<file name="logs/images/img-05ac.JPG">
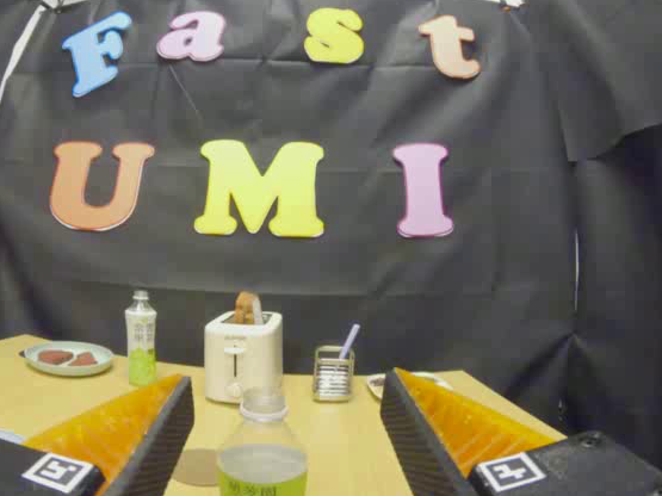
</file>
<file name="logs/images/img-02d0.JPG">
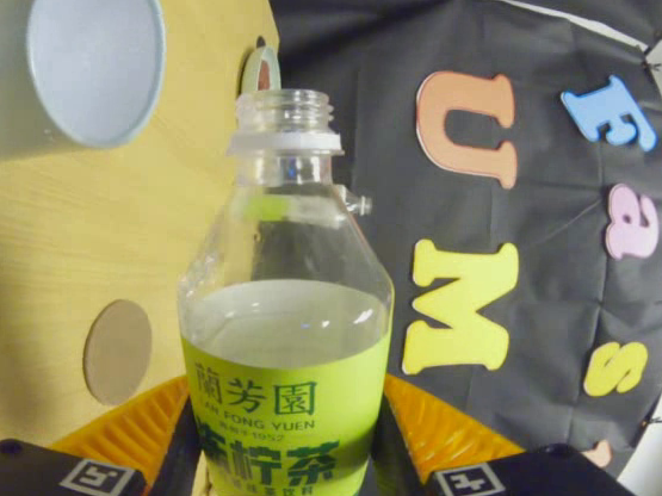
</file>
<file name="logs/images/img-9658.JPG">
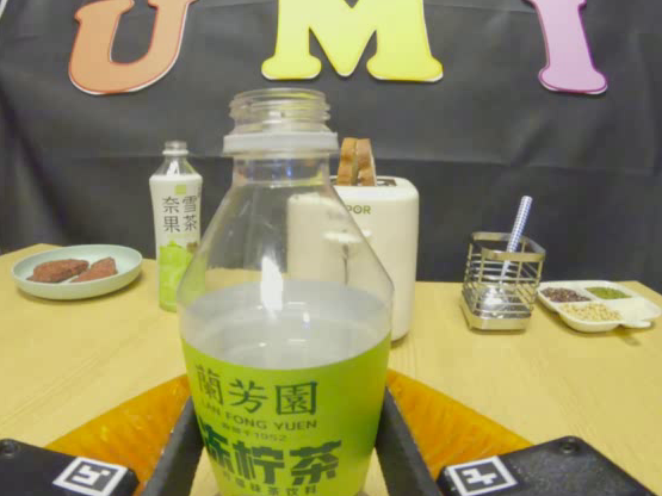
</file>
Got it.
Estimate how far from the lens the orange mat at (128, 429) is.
9.3 cm

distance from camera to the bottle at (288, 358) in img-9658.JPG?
9.0 cm

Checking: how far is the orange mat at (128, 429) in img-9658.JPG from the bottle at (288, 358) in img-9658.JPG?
6.1 cm

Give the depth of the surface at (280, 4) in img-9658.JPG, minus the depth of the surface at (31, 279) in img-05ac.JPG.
-25.5 cm

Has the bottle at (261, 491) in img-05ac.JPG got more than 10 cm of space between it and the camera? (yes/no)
Yes

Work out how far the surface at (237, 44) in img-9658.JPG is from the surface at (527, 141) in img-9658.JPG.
55.9 cm

